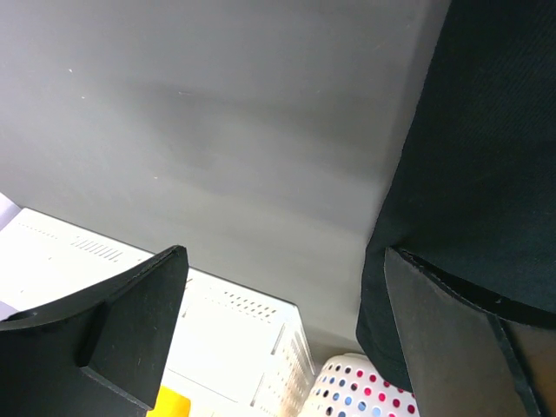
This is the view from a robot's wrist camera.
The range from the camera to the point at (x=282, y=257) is 20.7 centimetres.
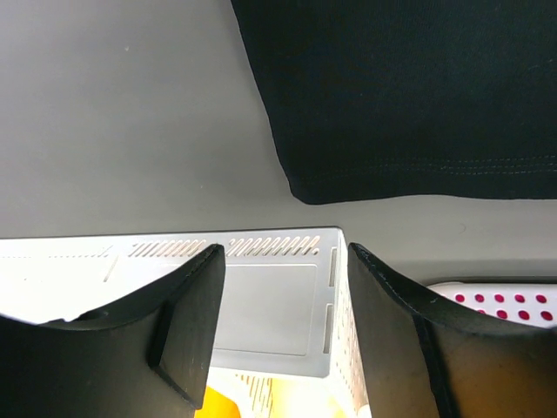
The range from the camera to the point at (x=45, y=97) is 17.0 centimetres.
